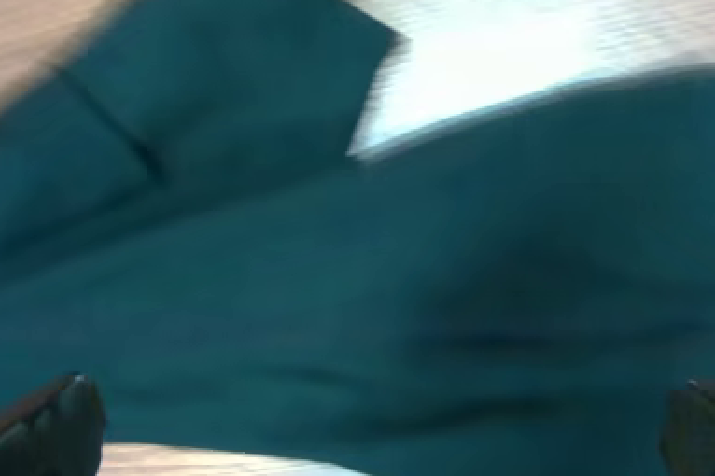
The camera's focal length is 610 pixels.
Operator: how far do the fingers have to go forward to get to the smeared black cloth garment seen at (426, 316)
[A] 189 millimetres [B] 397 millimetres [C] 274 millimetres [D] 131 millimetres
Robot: A
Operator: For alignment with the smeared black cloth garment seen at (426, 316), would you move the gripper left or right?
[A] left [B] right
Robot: B
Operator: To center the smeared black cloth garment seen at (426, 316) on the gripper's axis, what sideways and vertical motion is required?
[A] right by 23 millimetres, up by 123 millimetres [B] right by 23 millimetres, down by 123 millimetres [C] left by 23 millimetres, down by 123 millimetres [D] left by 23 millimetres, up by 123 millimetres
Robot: B
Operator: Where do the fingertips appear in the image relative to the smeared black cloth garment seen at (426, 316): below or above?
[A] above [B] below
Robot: B
